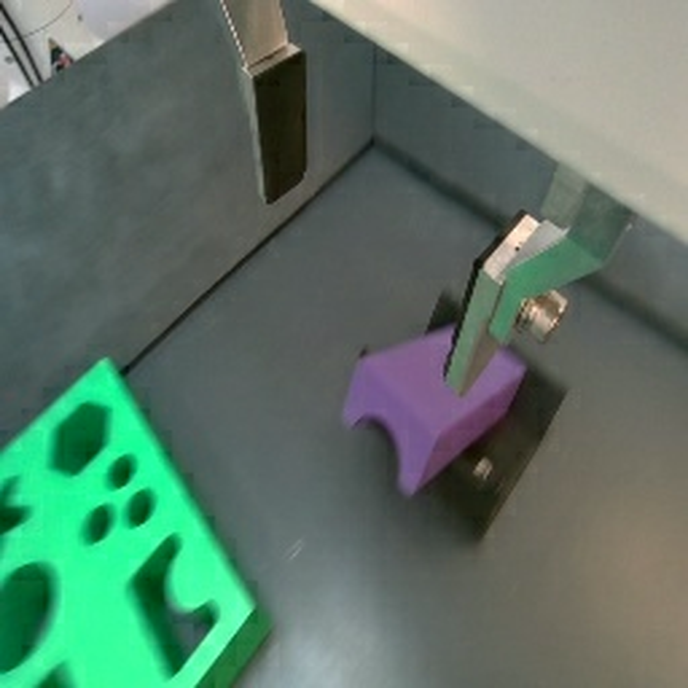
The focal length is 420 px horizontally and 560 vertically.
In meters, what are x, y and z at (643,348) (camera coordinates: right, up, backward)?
(0.273, -0.001, -0.370)

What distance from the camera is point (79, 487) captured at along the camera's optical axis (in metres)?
0.33

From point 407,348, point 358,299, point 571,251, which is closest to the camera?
point 571,251

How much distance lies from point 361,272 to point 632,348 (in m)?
0.26

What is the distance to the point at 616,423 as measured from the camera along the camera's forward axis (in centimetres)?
34.3

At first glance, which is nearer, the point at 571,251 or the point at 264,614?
the point at 571,251

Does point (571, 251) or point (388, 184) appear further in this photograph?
point (388, 184)

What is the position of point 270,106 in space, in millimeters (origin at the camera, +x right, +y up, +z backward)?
(-24, 64, -149)

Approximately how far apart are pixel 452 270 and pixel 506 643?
26.3cm

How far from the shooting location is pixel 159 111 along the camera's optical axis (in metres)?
0.44

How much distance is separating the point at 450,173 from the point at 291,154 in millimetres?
366

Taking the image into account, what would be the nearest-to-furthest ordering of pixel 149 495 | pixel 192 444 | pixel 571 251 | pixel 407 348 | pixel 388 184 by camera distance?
1. pixel 571 251
2. pixel 407 348
3. pixel 149 495
4. pixel 192 444
5. pixel 388 184

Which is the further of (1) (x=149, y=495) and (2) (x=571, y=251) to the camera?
(1) (x=149, y=495)

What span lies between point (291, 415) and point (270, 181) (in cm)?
24.6

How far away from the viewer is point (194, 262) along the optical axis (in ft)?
1.49

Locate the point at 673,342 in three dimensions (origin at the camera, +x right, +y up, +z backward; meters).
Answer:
(0.297, 0.003, -0.368)

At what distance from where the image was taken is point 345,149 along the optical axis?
20.75 inches

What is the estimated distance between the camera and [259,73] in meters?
0.14

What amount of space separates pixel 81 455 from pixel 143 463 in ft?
0.31

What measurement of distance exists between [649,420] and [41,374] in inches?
21.28

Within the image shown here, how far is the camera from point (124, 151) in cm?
42.3

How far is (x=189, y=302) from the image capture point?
0.45 metres

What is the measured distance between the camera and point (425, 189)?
499mm
